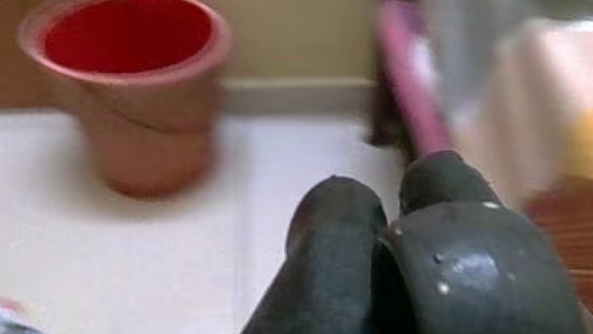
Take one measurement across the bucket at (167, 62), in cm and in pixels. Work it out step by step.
True span ≈ 27.1 cm
Endpoints: (78, 118), (228, 25)
Span in the image = sqrt((228 - 78)^2 + (118 - 25)^2) = 176 px
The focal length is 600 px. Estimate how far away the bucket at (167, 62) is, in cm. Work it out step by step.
Depth = focal length * true span / span in the image = 600 * 27.1 / 176 = 92.4 cm
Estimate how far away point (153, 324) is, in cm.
89.4
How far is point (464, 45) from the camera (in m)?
0.682
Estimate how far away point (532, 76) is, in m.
0.531
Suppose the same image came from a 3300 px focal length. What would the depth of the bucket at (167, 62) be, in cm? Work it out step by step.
Depth = focal length * true span / span in the image = 3300 * 27.1 / 176 = 508.1 cm
